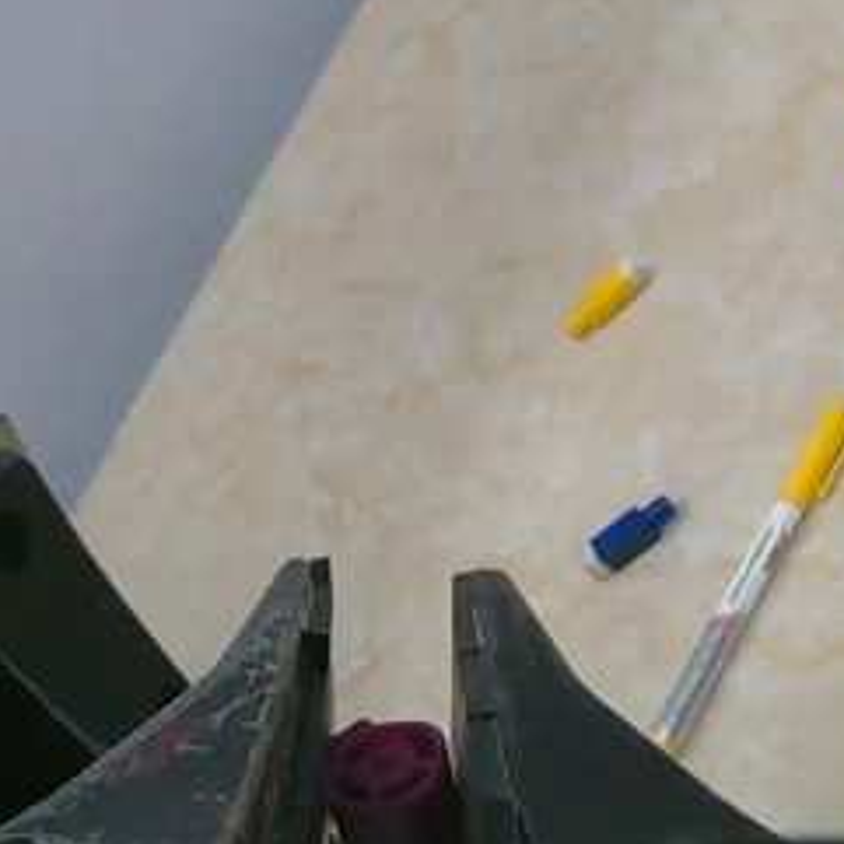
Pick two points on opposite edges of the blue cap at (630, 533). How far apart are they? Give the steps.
Real span ≈ 3.6 cm
Edges: (596, 561), (673, 501)
Span in pixels = sqrt((673 - 596)^2 + (561 - 501)^2) = 98 px
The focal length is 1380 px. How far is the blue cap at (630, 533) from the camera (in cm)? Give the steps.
Distance = focal length * real span / span in pixels = 1380 * 3.6 / 98 = 50.7 cm
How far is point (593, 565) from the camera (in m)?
0.52
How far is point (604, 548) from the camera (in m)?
0.51
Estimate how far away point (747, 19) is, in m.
0.64
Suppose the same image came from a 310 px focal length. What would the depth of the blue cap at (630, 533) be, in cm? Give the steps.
Distance = focal length * real span / span in pixels = 310 * 3.6 / 98 = 11.4 cm
